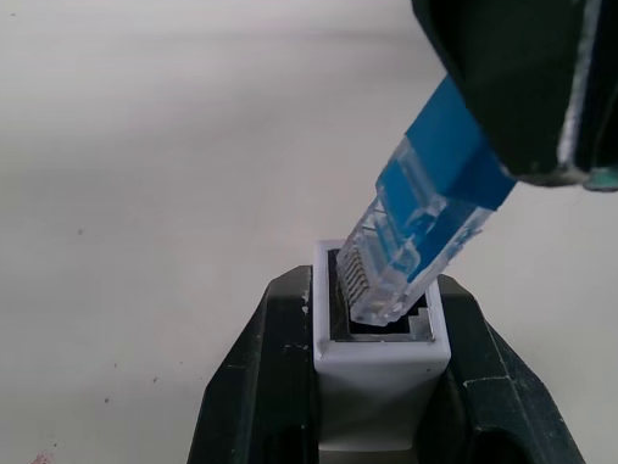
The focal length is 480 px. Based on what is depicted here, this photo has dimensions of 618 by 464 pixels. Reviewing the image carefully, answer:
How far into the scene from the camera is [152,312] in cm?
10.1

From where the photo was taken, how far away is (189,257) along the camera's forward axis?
10.9 centimetres

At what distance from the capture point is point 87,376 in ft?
0.303

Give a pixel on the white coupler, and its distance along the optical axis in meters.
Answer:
[382,361], 0.063 meters

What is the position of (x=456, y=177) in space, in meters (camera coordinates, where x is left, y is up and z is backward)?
(-0.016, 0.006, -0.052)

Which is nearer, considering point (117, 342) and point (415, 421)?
point (415, 421)

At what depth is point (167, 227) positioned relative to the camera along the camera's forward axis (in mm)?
114

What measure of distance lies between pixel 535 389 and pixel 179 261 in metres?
0.076

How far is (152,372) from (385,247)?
5.7 cm

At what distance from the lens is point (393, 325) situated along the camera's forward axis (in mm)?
68

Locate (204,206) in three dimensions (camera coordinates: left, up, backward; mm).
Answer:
(26, 6, -119)

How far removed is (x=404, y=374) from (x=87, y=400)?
0.061 m

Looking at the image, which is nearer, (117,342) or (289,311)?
(289,311)

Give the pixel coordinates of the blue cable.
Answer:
[413, 239]

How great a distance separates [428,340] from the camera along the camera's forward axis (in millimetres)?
65

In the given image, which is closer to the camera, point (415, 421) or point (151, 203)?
point (415, 421)

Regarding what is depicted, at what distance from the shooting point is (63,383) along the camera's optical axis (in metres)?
0.092

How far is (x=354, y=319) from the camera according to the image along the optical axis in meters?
0.067
